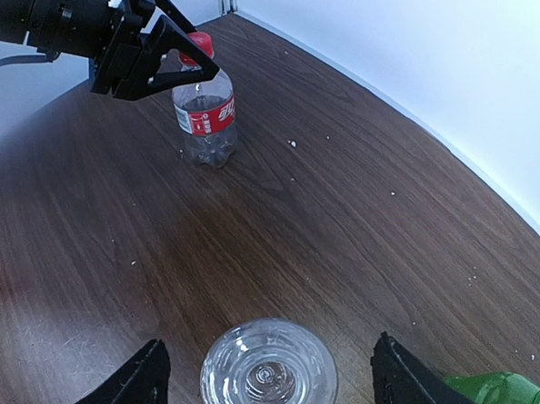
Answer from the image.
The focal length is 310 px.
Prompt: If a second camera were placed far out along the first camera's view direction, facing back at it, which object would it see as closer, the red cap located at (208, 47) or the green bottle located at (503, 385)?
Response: The red cap

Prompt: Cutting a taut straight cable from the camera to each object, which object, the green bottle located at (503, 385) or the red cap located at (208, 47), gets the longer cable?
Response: The red cap

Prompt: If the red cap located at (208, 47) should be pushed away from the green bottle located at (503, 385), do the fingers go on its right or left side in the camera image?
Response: Right

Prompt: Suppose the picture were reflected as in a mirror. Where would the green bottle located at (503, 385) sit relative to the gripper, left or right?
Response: Left

